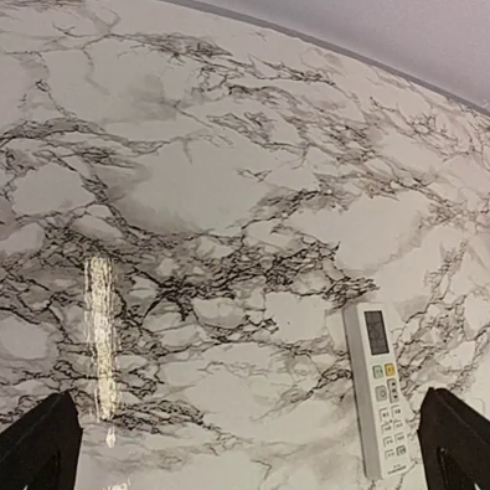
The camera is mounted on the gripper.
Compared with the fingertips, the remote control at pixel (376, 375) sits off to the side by 10.3 centimetres right.
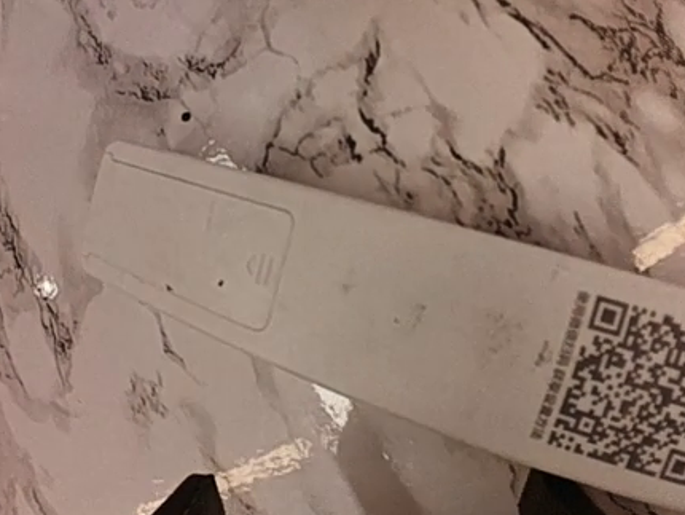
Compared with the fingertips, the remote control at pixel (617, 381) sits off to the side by 3.7 centimetres right.
